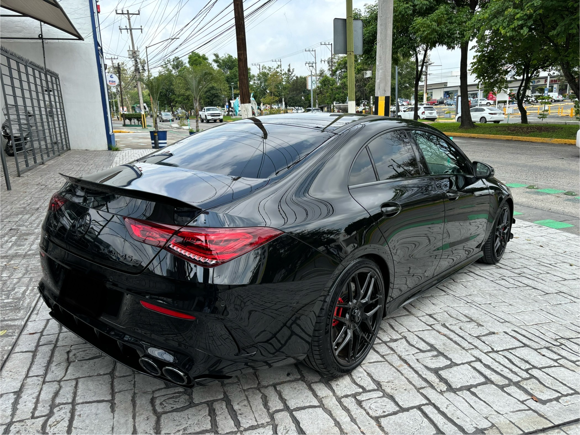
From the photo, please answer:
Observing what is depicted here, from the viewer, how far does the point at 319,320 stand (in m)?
2.37

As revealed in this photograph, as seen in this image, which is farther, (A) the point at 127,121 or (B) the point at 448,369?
(A) the point at 127,121

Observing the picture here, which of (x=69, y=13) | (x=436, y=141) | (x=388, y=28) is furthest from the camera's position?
(x=69, y=13)

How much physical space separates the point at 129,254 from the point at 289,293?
79 centimetres

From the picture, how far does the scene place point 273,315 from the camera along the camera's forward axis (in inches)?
85.0

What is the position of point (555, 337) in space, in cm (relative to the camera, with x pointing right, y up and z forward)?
(196, -89, 322)

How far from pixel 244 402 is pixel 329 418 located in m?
0.48

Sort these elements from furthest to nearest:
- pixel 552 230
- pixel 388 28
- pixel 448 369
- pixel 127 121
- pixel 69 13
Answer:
pixel 127 121, pixel 69 13, pixel 388 28, pixel 552 230, pixel 448 369

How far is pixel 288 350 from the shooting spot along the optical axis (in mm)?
2277

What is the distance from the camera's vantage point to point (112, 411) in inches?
91.5

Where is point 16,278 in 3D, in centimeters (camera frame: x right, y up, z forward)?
(-257, -58, 409)

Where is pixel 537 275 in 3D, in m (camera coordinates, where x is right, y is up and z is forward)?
(2.48, -0.58, 4.37)

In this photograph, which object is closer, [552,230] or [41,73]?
[552,230]

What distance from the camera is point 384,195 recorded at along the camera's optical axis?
9.45ft

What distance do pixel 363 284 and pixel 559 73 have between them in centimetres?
4303

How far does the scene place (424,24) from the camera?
2056 centimetres

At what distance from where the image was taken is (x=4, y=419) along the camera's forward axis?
89.0 inches

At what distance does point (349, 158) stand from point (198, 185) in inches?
39.8

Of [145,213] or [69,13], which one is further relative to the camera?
[69,13]

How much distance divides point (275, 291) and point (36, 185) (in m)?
8.29

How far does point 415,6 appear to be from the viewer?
2158 centimetres

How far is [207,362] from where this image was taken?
6.75ft

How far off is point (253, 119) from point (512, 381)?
2.58m
